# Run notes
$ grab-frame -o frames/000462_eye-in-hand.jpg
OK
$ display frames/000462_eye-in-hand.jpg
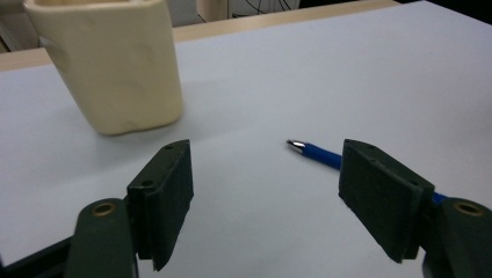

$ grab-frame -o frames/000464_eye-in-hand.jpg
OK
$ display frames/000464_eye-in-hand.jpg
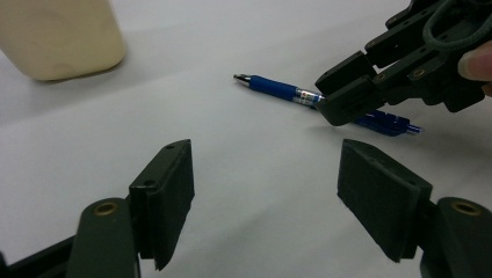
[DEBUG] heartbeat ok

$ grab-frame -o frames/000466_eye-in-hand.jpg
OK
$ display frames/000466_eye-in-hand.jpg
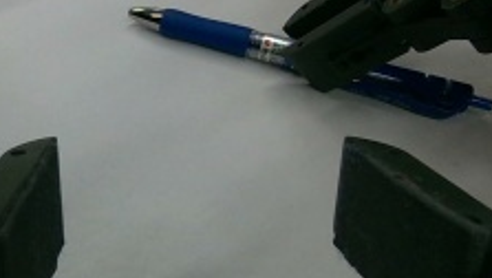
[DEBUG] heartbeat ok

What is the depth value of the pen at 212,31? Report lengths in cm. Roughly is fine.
20

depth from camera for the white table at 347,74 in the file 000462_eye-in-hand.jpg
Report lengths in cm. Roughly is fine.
33

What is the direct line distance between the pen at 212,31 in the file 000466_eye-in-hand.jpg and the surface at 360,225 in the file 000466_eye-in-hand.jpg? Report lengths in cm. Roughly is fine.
13

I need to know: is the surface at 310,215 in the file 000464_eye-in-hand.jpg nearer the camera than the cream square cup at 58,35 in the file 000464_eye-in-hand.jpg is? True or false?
True.

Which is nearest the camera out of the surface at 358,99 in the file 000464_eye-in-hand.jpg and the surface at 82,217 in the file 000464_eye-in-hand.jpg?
surface at 82,217 in the file 000464_eye-in-hand.jpg

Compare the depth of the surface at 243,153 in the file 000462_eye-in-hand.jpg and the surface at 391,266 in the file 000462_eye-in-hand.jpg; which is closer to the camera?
surface at 391,266 in the file 000462_eye-in-hand.jpg

